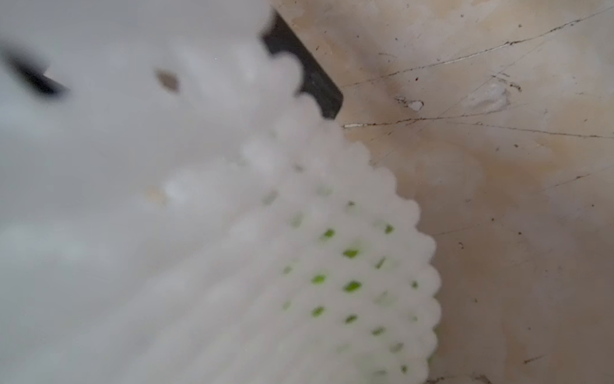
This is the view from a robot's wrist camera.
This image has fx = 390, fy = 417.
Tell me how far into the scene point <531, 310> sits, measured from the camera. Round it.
~15 cm
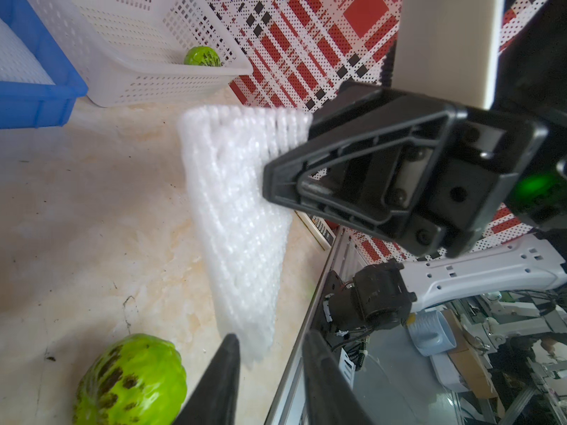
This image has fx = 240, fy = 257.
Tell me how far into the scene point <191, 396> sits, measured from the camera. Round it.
~6 cm
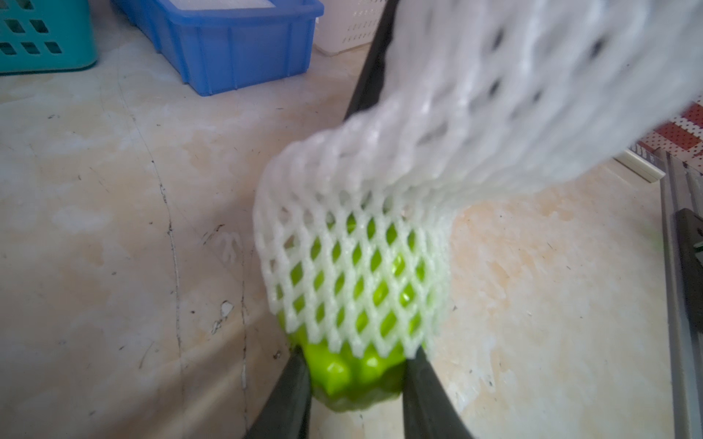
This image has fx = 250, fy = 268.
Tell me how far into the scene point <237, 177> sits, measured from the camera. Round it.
~18 cm
